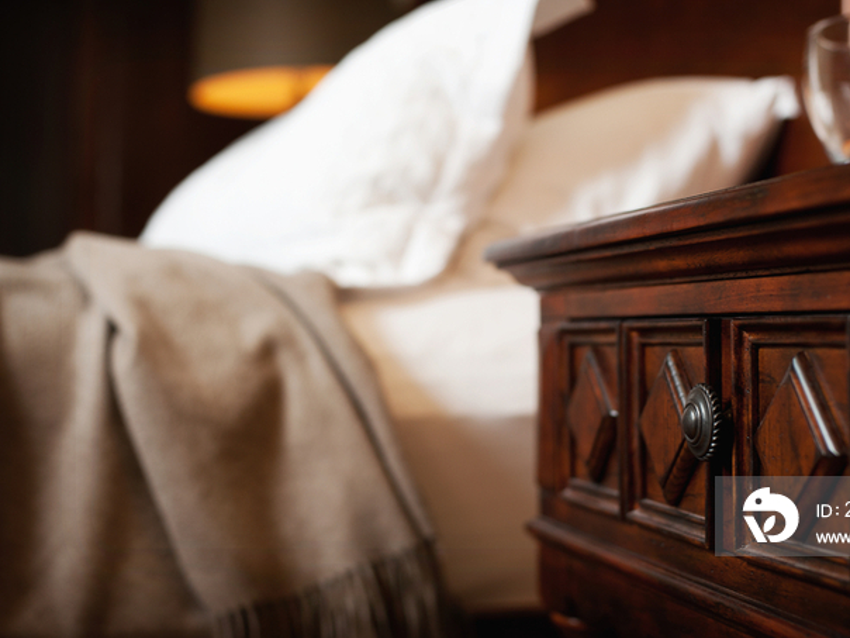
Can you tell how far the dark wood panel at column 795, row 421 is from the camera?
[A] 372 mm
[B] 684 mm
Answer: B
